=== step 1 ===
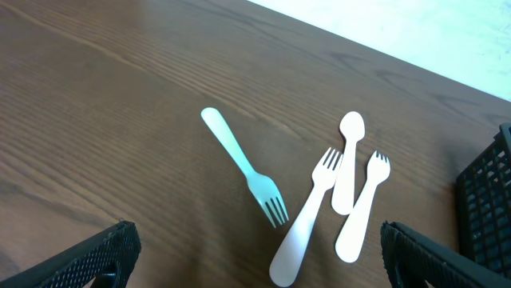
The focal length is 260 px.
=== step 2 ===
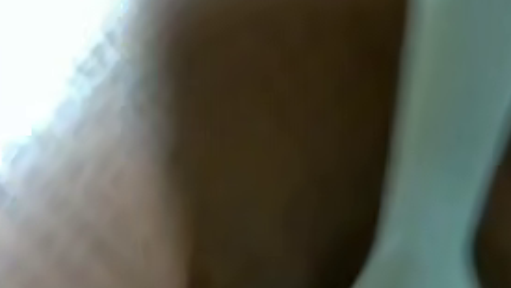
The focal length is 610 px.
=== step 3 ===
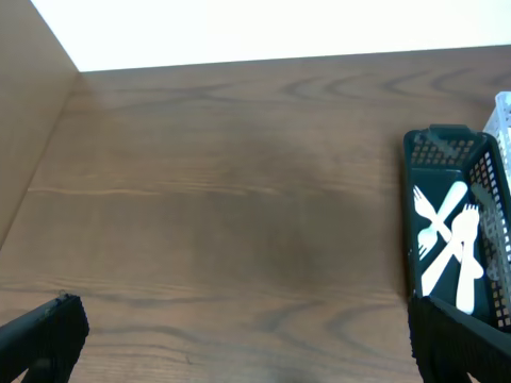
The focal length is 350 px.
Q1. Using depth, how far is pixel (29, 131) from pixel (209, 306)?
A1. 52.1 centimetres

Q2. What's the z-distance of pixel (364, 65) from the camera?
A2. 73.8 centimetres

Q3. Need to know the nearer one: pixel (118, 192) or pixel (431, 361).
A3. pixel (431, 361)

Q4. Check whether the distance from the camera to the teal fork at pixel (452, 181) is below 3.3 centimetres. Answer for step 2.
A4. no

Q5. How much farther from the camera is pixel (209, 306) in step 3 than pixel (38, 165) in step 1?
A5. 29.8 centimetres

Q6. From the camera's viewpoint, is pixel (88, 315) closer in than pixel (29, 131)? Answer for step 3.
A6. yes

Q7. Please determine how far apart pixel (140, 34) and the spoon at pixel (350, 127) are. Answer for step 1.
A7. 34.0 centimetres

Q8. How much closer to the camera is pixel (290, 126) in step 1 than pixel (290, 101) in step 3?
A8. 38.4 centimetres

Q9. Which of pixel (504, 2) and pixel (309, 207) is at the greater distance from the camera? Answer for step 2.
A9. pixel (309, 207)

